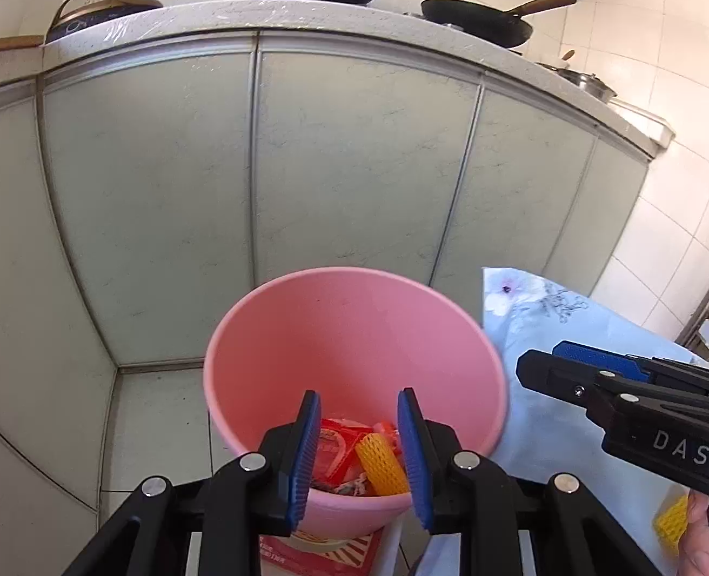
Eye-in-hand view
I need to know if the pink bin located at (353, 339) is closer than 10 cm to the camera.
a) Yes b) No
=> b)
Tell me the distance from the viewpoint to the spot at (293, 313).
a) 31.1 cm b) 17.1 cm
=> a)
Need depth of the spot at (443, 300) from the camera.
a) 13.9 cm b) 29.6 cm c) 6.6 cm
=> b)
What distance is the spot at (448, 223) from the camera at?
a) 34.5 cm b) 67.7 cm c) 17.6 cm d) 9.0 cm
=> b)
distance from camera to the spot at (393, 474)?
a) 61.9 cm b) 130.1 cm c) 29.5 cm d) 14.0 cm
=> c)
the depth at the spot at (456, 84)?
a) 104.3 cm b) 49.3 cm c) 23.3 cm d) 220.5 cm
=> b)
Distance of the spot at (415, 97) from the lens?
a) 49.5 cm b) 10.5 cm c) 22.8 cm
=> a)
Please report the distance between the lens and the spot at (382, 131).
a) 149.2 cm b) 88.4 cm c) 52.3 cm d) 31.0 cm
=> c)
